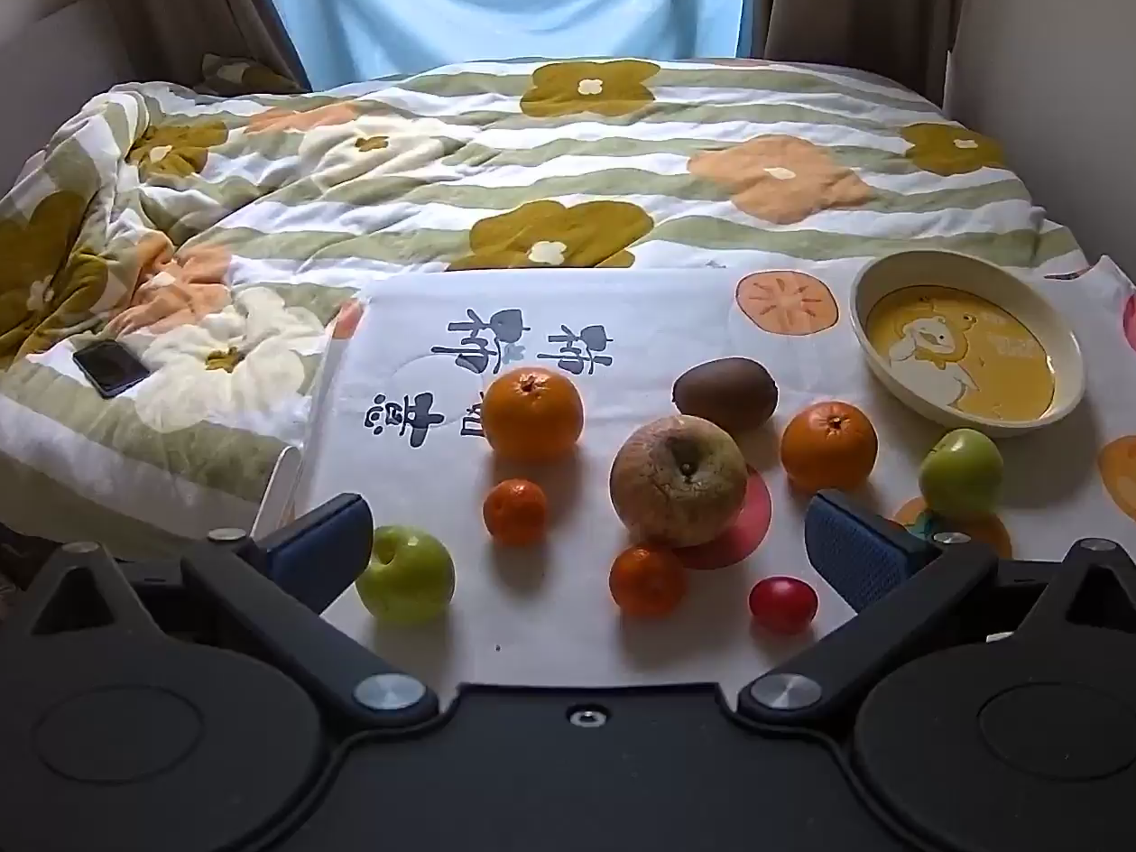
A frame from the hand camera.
Would the phone seen at x=110, y=366 lead if the phone seen at x=110, y=366 and the red tomato seen at x=782, y=603 got reeled in toward the camera together?
Answer:
no
Relative to the red tomato seen at x=782, y=603, does the phone seen at x=110, y=366 belong to the foreground or the background of the shot?
Answer:
the background
Passing an item from the spot of the red tomato seen at x=782, y=603 to the spot of the phone seen at x=110, y=366, which image direction does it move: left or right?
Answer:
left
Is pulling the phone seen at x=110, y=366 to the right in the photo a way to move it away from the kiwi seen at x=726, y=393?
Answer:
no
Suppose the image is a map with north at the bottom. Is the red tomato seen at x=782, y=603 north of the phone seen at x=110, y=366?
Answer:
yes
Suppose the length of the red tomato seen at x=782, y=603 minus the length of the big brownish apple seen at x=678, y=481 came out below zero. Must something have gone wrong?
Answer:
no
